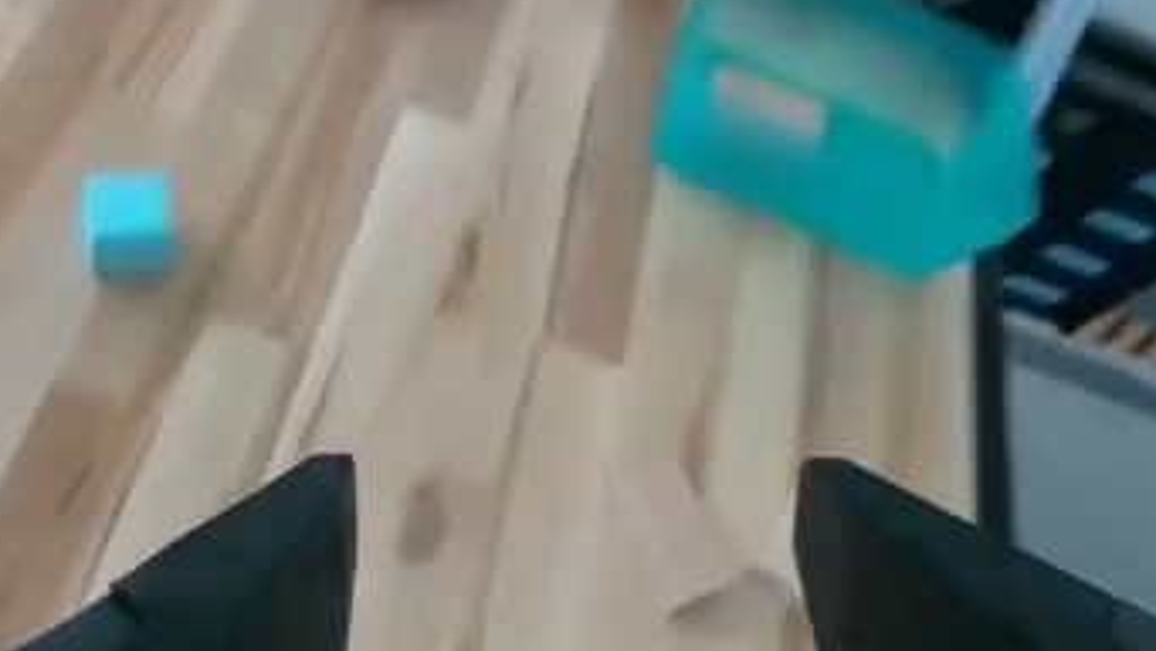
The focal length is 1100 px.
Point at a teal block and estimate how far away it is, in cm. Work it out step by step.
Position in the image: (130, 232)
Opposite edges: (122, 174), (136, 275)
Span in pixels = √((136 - 122)² + (275 - 174)²) = 102 px
True span ≈ 4.0 cm
Distance from the camera = focal length · true span / span in pixels = 1100 · 4.0 / 102 = 43.1 cm
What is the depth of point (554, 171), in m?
0.54
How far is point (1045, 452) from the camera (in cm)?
167.9
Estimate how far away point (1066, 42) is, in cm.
61.2
